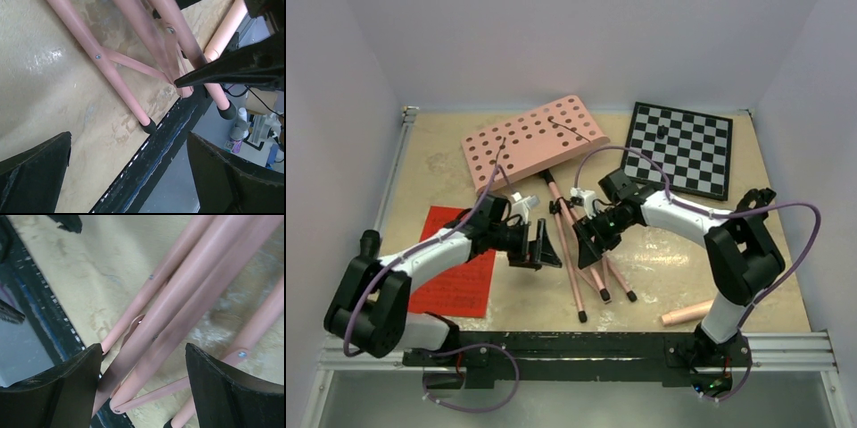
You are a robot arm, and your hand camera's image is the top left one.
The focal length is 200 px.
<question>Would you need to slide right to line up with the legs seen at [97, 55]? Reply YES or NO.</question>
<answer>NO</answer>
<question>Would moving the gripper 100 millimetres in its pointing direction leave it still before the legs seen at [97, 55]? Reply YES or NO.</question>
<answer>NO</answer>
